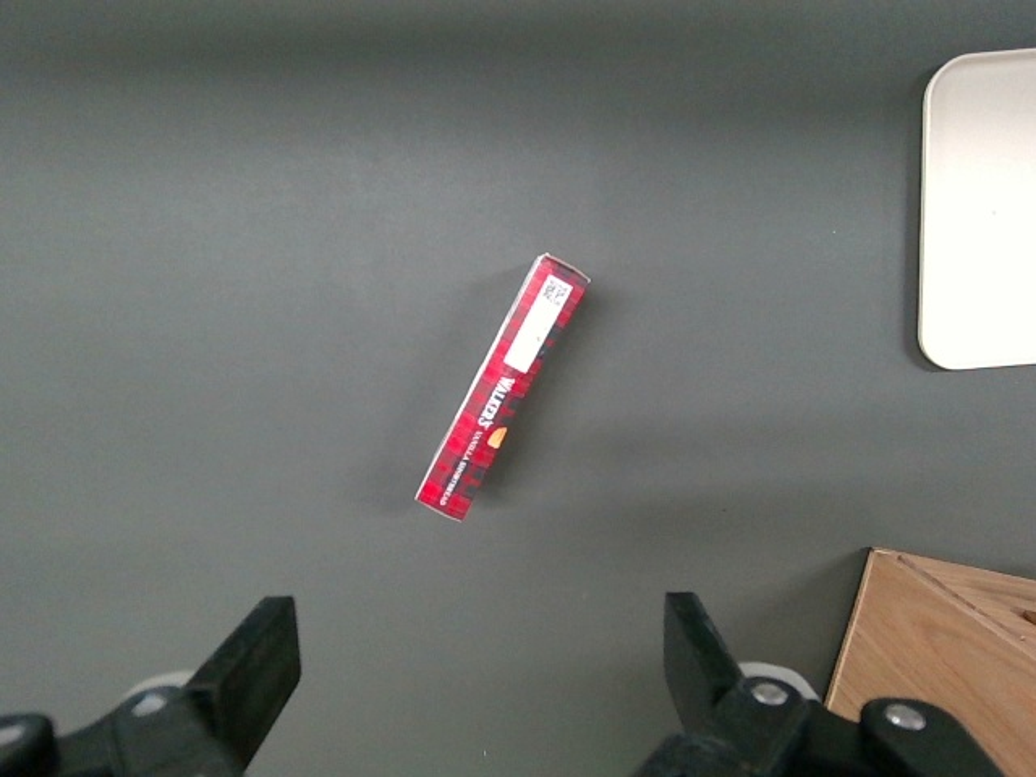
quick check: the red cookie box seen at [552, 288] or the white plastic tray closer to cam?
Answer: red cookie box
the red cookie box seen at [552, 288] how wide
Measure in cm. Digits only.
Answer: 3.8
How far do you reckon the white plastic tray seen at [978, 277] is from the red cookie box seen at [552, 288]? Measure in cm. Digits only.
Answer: 38.9
